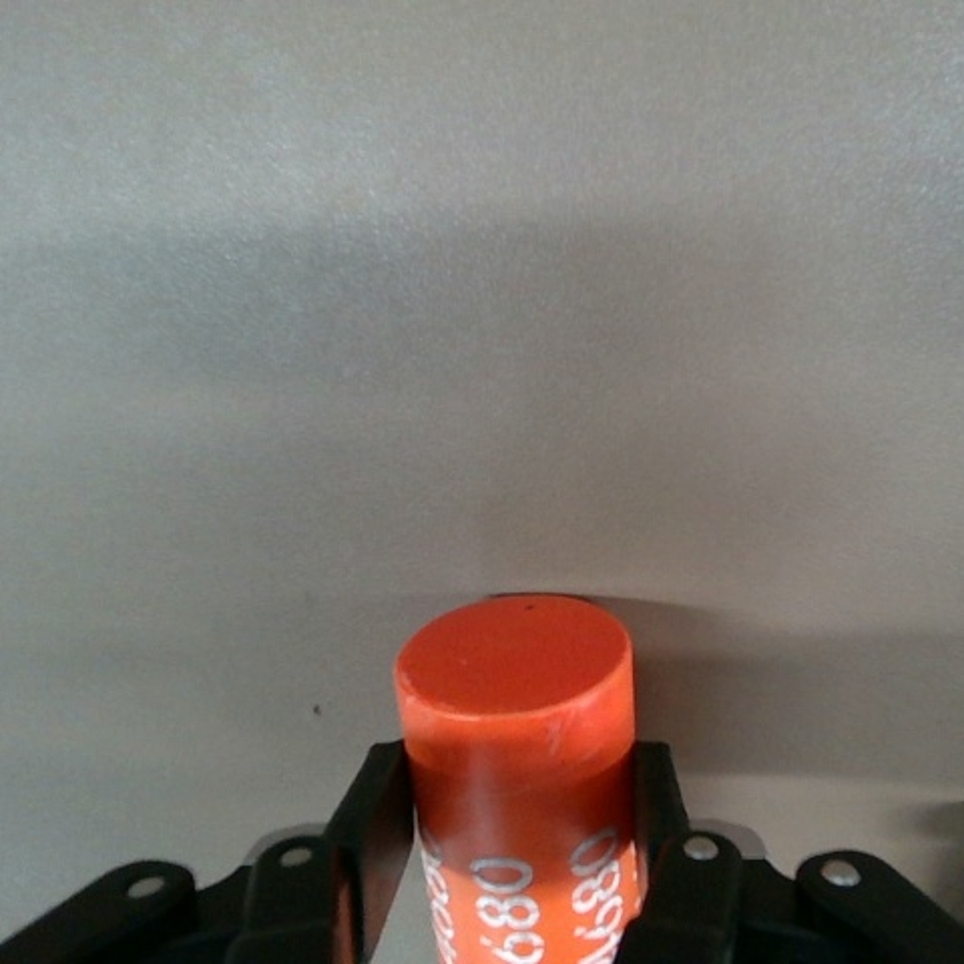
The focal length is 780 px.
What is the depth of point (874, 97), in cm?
12.7
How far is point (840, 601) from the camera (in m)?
0.157
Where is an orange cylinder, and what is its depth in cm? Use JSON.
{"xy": [513, 687], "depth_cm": 13.9}
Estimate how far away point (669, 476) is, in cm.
15.6
